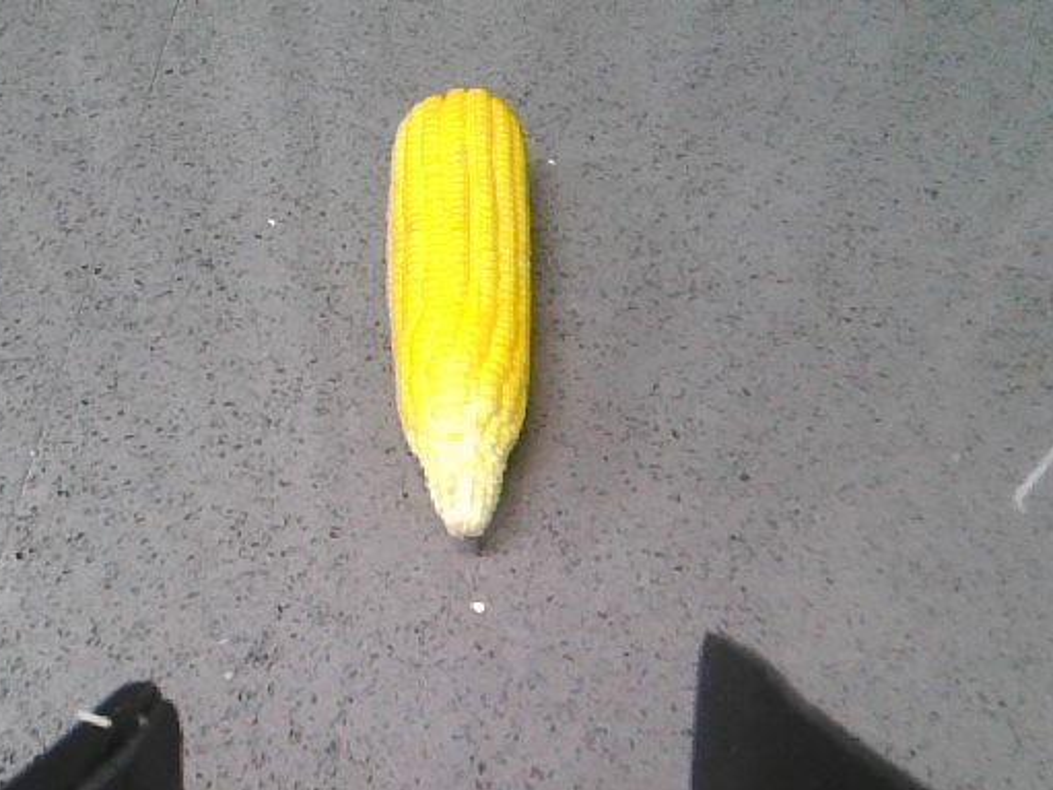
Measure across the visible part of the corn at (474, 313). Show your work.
True size ≈ 4.5 cm
Endpoints: (392, 313), (530, 313)
Apparent size = 530 - 392 = 138 px
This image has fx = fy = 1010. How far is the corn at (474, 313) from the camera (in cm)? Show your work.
Distance from the camera = focal length * true size / apparent size = 1010 * 4.5 / 138 = 32.9 cm
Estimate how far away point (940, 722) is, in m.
0.292
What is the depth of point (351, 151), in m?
0.429
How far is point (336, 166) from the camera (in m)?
0.423
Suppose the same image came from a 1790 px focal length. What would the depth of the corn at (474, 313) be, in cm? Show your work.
Distance from the camera = focal length * true size / apparent size = 1790 * 4.5 / 138 = 58.4 cm
